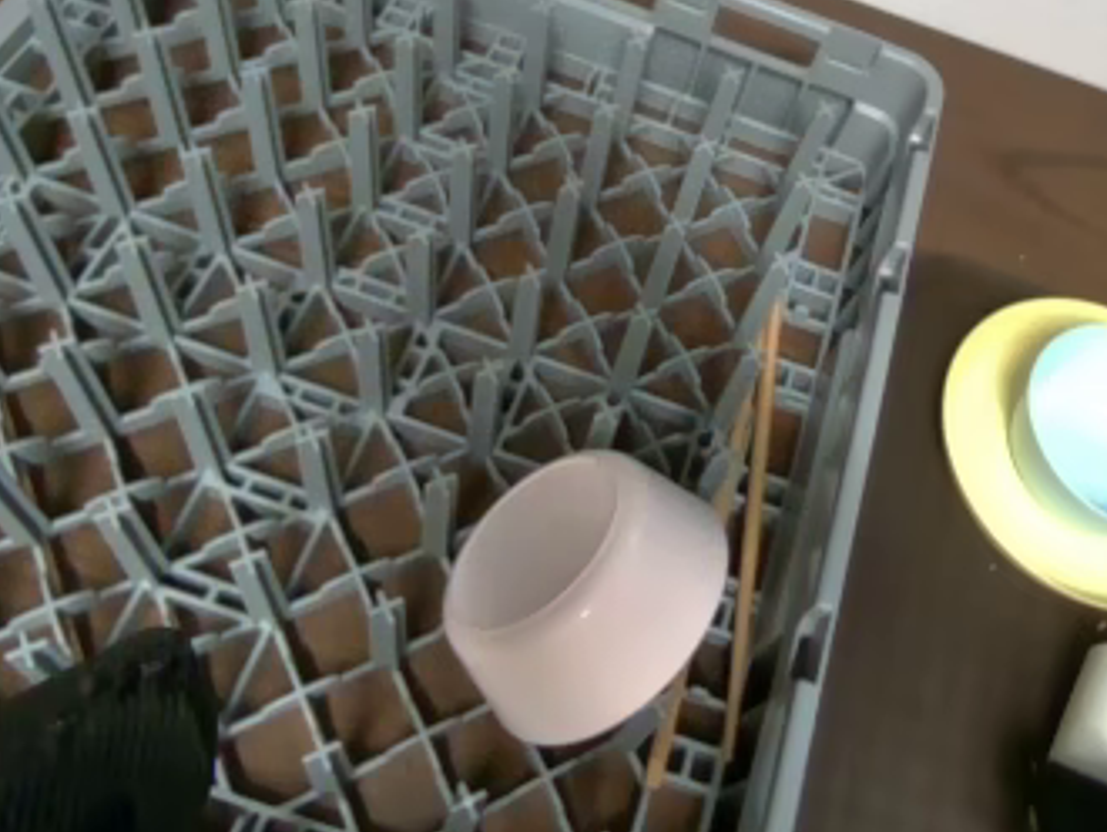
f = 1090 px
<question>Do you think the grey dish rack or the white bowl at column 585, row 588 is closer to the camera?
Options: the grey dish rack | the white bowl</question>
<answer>the white bowl</answer>
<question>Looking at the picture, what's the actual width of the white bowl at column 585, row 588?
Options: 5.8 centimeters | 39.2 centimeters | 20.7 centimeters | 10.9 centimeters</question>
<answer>10.9 centimeters</answer>
